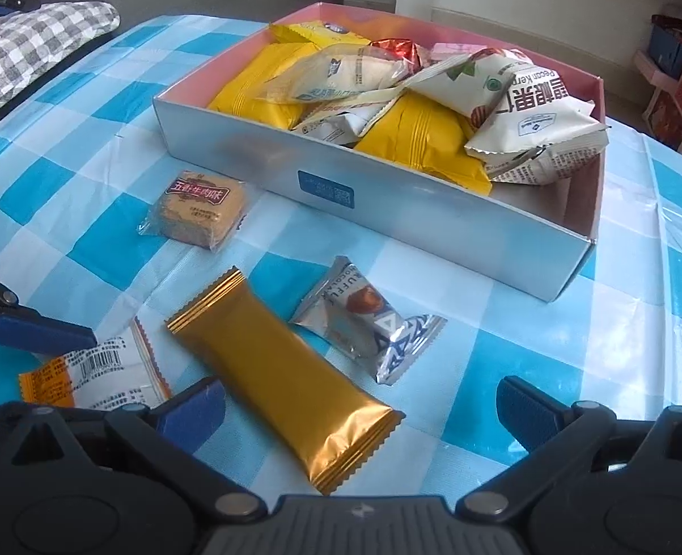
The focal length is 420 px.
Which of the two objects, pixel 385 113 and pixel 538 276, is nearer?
pixel 538 276

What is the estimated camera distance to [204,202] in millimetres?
202

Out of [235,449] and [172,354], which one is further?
[172,354]

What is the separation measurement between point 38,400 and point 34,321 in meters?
0.039

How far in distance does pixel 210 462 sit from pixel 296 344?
0.058m

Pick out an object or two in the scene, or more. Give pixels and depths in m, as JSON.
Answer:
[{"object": "open pink-lined box", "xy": [393, 206], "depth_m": 0.191}, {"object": "silver truffle packet", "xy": [367, 320], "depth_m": 0.159}, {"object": "brown biscuit pack", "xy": [197, 209], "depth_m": 0.200}, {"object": "long gold wrapper", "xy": [282, 377], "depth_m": 0.150}]

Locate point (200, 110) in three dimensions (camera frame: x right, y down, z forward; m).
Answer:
(-0.077, -0.090, 0.208)

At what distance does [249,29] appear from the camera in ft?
1.240

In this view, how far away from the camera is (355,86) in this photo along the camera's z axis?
22.5 centimetres

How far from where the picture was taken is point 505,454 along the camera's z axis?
146 mm

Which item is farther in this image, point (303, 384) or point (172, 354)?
point (172, 354)

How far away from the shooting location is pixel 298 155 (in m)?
0.197

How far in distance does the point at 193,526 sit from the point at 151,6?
0.643 meters

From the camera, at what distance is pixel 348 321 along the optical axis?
162 millimetres

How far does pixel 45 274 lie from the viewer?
198mm

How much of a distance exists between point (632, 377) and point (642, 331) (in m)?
0.030

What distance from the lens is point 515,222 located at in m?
0.162

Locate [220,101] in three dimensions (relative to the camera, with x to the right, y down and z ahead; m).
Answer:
(-0.073, -0.105, 0.231)
